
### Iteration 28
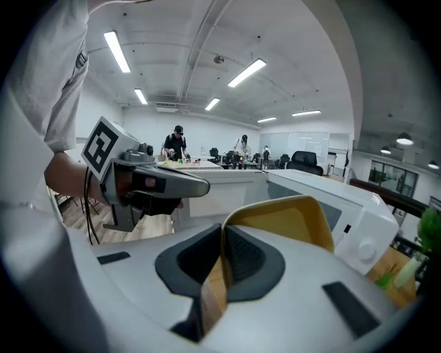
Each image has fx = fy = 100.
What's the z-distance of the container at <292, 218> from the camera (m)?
0.14 metres

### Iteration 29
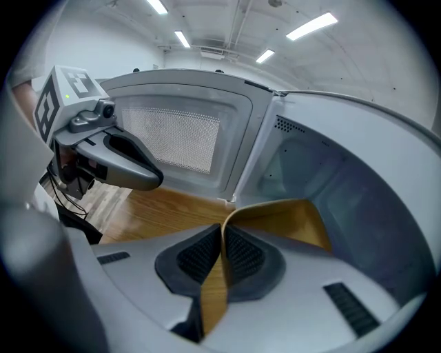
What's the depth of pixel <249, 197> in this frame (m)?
0.22 metres
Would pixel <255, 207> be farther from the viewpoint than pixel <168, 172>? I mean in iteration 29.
nope

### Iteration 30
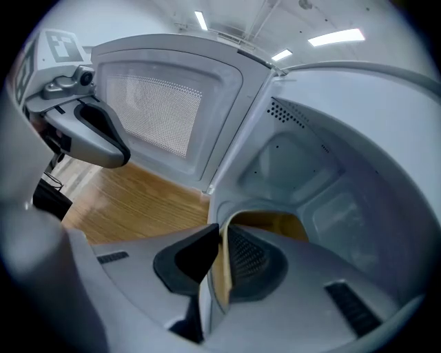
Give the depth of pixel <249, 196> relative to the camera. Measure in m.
0.21 metres
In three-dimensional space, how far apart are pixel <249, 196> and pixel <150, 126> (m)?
0.23 metres
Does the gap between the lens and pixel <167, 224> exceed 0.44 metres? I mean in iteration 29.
nope
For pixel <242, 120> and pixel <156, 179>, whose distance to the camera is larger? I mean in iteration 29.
pixel <242, 120>
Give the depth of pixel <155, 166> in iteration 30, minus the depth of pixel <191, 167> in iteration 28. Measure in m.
-1.42 metres
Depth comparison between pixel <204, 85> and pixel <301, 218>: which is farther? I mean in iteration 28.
pixel <204, 85>
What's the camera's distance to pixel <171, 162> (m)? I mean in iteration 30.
0.19 metres
